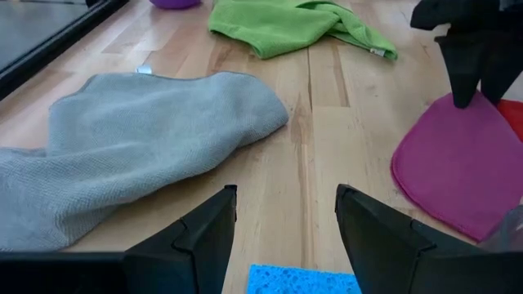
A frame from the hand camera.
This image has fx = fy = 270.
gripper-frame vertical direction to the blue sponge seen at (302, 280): Down
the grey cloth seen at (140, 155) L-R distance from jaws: Left 5 inches
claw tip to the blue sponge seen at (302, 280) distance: 3 inches
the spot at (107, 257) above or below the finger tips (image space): Below
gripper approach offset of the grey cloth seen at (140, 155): 4 inches
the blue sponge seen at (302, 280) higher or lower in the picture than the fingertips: Lower
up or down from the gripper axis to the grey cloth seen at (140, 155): Down
